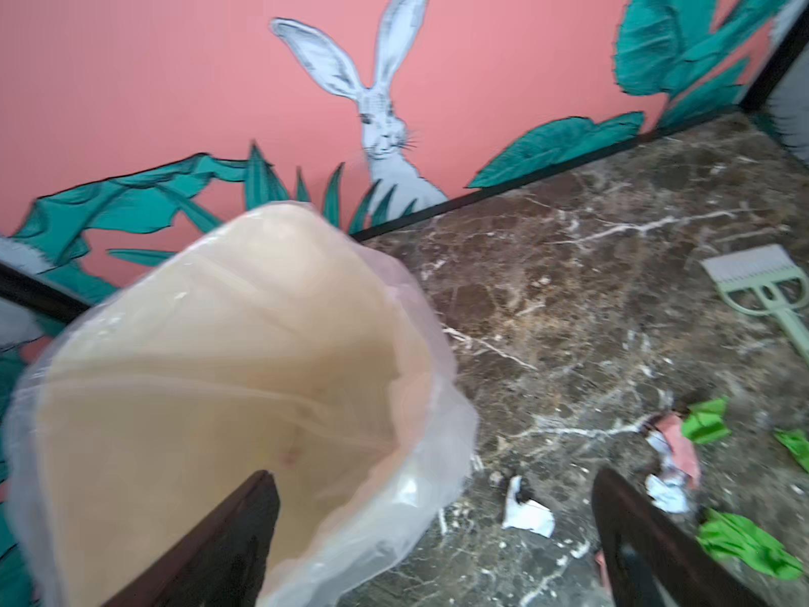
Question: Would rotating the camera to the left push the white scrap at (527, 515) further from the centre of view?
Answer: yes

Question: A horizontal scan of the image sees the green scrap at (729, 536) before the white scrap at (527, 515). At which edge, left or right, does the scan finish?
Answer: left

